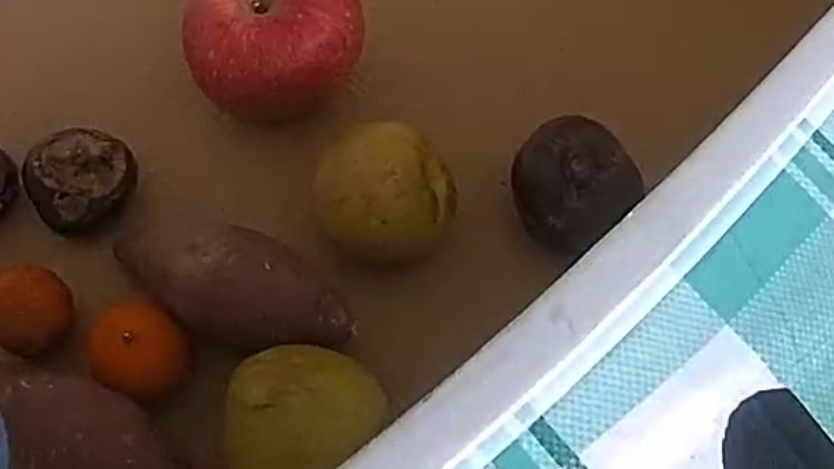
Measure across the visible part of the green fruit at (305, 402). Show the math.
Actual size ~ 4.8 cm
Endpoints: (224, 464), (357, 364)
Size in pixels = sqrt((357 - 224)**2 + (464 - 364)**2) = 166 px
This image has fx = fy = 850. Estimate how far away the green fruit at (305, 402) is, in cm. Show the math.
Depth = focal length * actual size / size in pixels = 850 * 4.8 / 166 = 24.6 cm
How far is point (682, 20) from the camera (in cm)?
35.1
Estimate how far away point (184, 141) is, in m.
0.326
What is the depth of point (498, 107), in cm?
33.0
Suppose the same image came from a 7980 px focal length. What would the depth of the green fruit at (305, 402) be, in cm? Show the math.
Depth = focal length * actual size / size in pixels = 7980 * 4.8 / 166 = 230.7 cm
